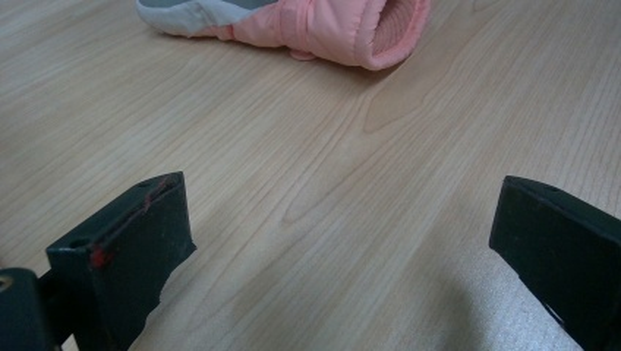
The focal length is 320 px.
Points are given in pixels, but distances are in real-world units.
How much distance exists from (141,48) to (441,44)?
0.200 m

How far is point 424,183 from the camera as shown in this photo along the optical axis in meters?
0.131

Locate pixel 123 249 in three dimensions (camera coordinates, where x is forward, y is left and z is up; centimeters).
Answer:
(6.4, 3.8, -1.5)

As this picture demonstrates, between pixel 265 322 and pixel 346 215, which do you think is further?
pixel 346 215

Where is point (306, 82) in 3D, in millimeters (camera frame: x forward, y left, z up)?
(179, 2, 53)

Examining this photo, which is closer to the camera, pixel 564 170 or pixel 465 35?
pixel 564 170

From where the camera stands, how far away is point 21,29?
0.264 m

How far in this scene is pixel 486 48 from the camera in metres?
0.179

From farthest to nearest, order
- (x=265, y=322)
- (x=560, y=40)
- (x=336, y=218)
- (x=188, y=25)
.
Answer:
(x=188, y=25)
(x=560, y=40)
(x=336, y=218)
(x=265, y=322)

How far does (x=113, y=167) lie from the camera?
156 mm

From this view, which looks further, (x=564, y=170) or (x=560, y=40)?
(x=560, y=40)

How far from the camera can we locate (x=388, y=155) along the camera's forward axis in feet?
0.466

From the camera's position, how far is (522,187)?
0.079 m

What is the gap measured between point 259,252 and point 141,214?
0.058 metres

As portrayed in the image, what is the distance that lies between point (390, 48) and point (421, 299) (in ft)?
0.420

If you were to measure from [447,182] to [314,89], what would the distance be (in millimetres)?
86

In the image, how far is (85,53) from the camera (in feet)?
0.752

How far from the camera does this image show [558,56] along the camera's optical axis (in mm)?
169

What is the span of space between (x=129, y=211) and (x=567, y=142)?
0.165m

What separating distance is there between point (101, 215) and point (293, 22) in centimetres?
14.2

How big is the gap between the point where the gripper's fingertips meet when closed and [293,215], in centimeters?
2.4

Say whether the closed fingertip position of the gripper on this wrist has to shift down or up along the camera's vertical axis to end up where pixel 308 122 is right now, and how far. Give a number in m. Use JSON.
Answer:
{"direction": "up", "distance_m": 0.035}

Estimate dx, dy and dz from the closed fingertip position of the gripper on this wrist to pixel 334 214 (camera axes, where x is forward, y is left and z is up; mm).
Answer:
(14, 0, -8)

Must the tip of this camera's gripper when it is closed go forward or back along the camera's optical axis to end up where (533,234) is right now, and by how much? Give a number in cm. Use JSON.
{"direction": "back", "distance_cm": 3.7}

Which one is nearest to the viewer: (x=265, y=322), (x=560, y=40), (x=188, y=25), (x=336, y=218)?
(x=265, y=322)

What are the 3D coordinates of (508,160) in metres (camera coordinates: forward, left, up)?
(0.134, -0.084, 0.007)

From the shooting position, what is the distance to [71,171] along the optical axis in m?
0.158
